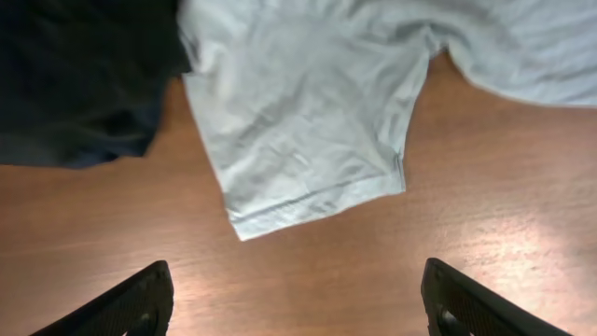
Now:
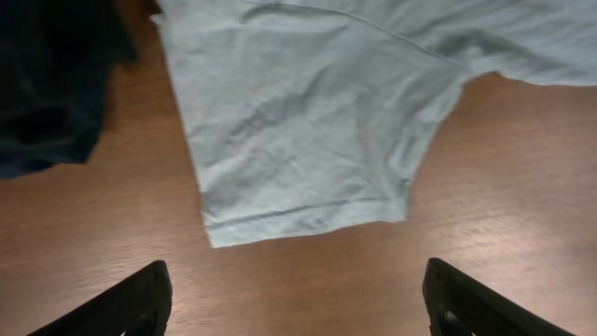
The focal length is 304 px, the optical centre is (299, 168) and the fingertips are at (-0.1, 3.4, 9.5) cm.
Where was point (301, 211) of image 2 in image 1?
[311, 197]
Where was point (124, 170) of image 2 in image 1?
[172, 165]
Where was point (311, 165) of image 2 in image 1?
[311, 154]
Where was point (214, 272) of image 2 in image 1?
[242, 259]
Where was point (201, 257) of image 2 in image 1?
[233, 245]
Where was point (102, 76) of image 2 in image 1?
[161, 86]
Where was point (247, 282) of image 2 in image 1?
[271, 269]
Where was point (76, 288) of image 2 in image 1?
[126, 269]
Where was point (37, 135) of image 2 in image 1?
[118, 129]
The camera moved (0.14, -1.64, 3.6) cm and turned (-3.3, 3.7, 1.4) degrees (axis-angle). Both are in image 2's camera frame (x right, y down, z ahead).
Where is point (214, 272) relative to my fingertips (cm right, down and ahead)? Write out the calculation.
In image 1: (242, 259)
Lens distortion: small
Corrected for the turn = (242, 259) rotated by (3.3, -3.7, -1.4) degrees = (224, 243)
Shift in y = 243 - 272 = -29 px
Pixels from centre = 243 - 168 = 75 px
Depth = (focal length × move down - pixels from centre × move ahead) / shift = (304 × (-1.64) - 75 × 3.6) / (-29) = (-498.56 - 270) / (-29) = -768.56 / (-29) = 26.5 cm
Right of the camera = (x - centre x) × depth / focal length = (214 - 299) × 26.5 / 304 = -7.4 cm
Down from the camera = (y - centre y) × depth / focal length = (272 - 168) × 26.5 / 304 = 9.1 cm
Offset = (right, down, depth) - fingertips = (-7.4, 9.1, 26.5) - (-0.1, 3.4, 9.5) = (-7.3, 5.7, 17.0) cm
Between the fingers? no
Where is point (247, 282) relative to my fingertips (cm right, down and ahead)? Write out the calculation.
In image 1: (271, 269)
Lens distortion: small
Corrected for the turn = (271, 269) rotated by (3.3, -3.7, -1.4) degrees = (254, 251)
Shift in y = 251 - 282 = -31 px
Pixels from centre = 251 - 168 = 83 px
Depth = (focal length × move down - pixels from centre × move ahead) / shift = (304 × (-1.64) - 83 × 3.6) / (-31) = (-498.56 - 298.8) / (-31) = -797.36 / (-31) = 25.7 cm
Right of the camera = (x - centre x) × depth / focal length = (247 - 299) × 25.7 / 304 = -4.4 cm
Down from the camera = (y - centre y) × depth / focal length = (282 - 168) × 25.7 / 304 = 9.6 cm
Offset = (right, down, depth) - fingertips = (-4.4, 9.6, 25.7) - (-0.1, 3.4, 9.5) = (-4.3, 6.2, 16.2) cm
Between the fingers? no
